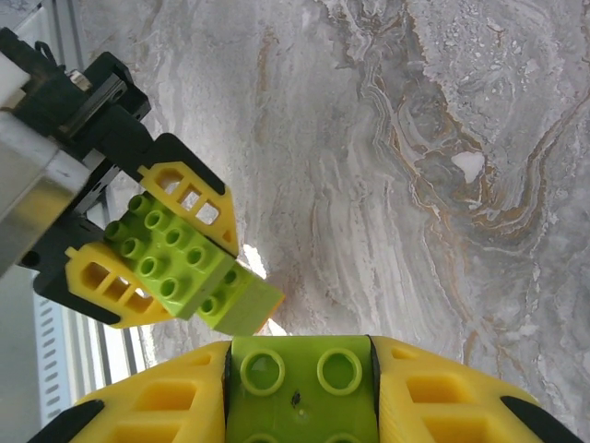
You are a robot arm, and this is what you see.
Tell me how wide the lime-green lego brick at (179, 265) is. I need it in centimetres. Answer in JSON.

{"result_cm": 3.1}

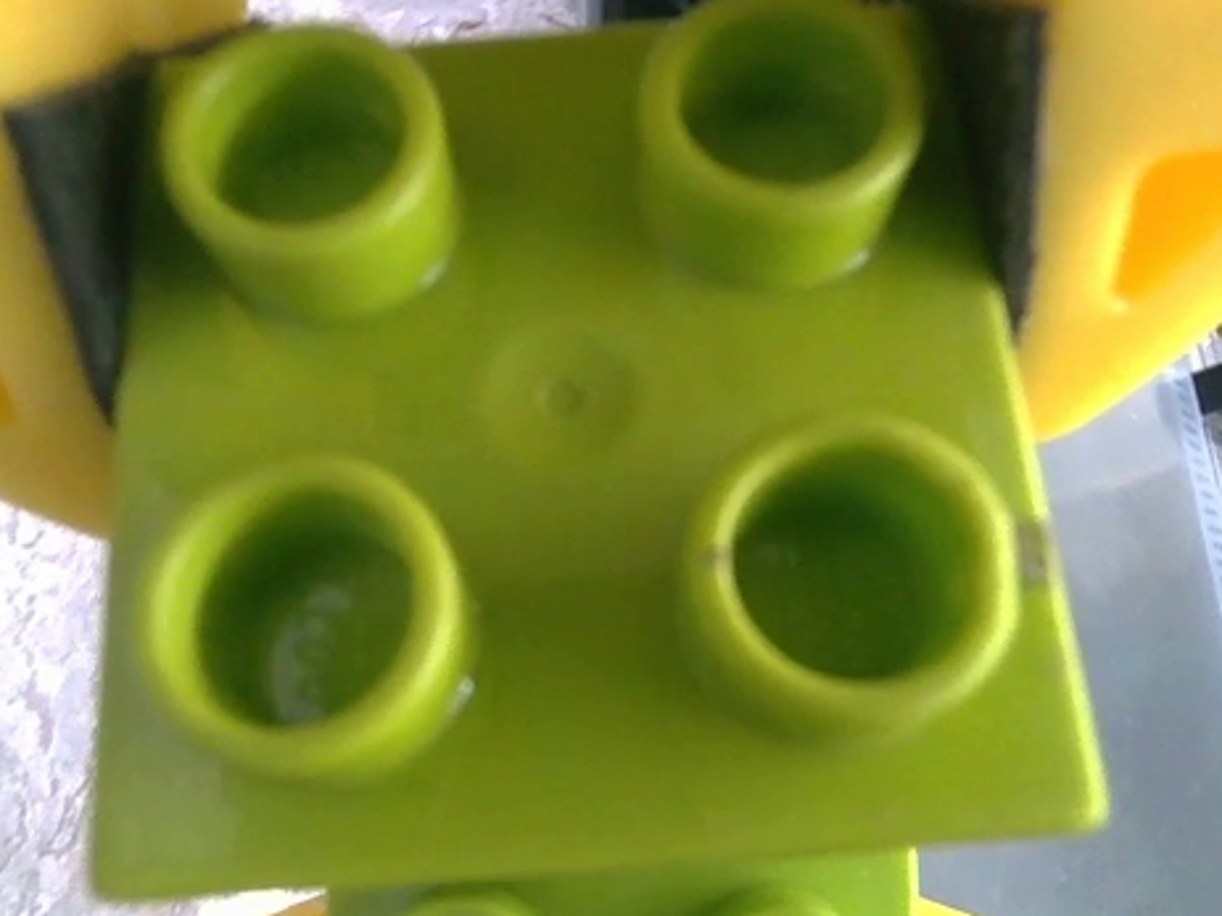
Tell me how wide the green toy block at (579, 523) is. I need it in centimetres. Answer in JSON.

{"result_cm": 3.3}

